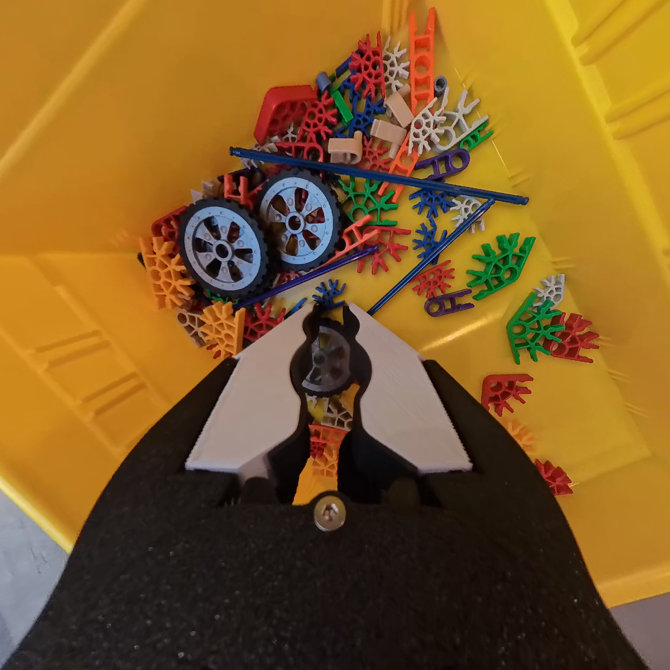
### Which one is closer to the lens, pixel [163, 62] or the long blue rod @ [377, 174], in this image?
Pixel [163, 62], I think.

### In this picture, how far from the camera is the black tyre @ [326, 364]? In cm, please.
Somewhere near 15.0 cm.

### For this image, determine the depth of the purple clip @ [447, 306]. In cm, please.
The depth is 15.2 cm.

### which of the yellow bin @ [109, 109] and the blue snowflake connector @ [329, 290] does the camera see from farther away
The blue snowflake connector is further.

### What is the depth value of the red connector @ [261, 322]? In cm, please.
Close to 15.1 cm.

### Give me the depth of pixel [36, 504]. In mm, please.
85 mm, roughly.

